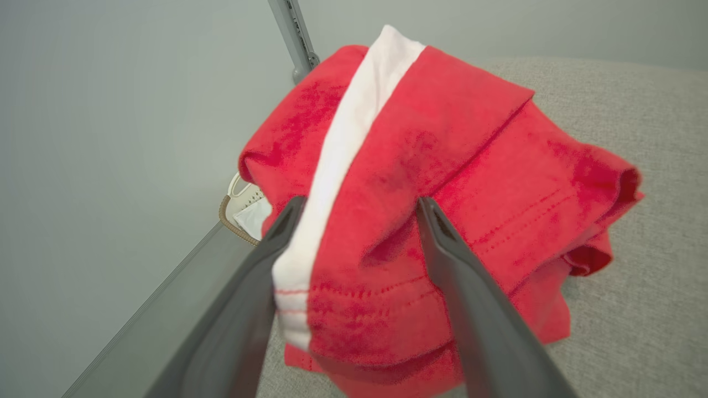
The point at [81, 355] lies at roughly 43.6 cm from the camera.
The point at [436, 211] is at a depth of 9.3 cm.
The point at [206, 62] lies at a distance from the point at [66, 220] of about 36.3 cm.
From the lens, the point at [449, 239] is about 8.2 cm away.
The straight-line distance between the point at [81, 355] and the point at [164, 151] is 39.0 cm.
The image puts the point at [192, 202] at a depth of 56.3 cm.
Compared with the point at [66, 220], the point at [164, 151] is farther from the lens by 10.5 cm.
